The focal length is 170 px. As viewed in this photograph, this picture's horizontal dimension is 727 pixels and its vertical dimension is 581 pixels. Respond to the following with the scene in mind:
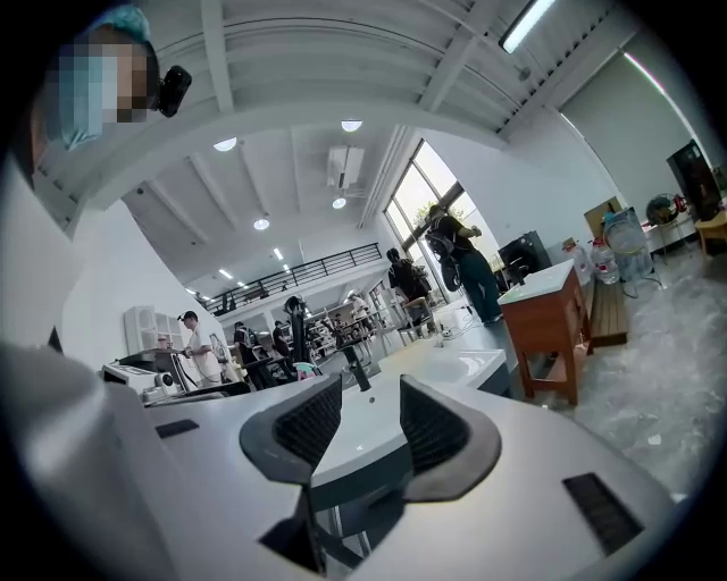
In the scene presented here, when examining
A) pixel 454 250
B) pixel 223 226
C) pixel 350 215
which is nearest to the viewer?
pixel 454 250

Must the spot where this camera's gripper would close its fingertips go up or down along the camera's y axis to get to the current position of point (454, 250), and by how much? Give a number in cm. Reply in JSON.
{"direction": "up", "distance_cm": 59.2}

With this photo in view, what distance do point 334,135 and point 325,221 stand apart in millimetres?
3543

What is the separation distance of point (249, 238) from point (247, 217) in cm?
86.5

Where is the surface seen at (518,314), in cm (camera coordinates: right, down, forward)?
(93.1, 14.5, 84.6)

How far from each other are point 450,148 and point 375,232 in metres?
4.69

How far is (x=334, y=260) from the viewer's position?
22.366 feet

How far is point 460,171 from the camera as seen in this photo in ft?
9.98

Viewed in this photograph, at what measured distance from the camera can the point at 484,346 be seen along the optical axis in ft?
4.81

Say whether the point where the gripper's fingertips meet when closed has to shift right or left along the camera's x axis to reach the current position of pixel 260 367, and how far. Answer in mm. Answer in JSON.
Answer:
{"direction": "left", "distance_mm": 773}

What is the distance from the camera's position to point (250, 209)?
5.24 metres

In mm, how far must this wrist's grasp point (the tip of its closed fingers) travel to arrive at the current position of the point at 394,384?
518

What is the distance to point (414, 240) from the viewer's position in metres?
5.83

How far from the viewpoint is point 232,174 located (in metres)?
3.74

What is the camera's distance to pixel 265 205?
528.4 centimetres

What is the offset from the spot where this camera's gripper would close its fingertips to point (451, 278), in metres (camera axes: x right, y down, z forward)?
(1.143, -0.224, 2.052)

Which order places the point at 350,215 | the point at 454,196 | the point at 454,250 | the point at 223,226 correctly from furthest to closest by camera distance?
the point at 350,215, the point at 223,226, the point at 454,196, the point at 454,250

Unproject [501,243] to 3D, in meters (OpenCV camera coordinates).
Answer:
(2.704, -0.963, 2.862)

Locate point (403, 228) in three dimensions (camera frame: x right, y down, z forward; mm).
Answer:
(1400, -2361, 6165)

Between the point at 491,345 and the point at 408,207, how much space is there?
17.542ft

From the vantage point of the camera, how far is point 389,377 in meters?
0.62

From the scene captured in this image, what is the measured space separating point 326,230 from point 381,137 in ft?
13.87

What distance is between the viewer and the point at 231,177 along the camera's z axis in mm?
3818

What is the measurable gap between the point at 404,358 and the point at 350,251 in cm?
665.3

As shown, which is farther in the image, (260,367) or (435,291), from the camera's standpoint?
(435,291)

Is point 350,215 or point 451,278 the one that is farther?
point 350,215

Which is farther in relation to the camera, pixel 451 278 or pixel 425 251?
pixel 425 251
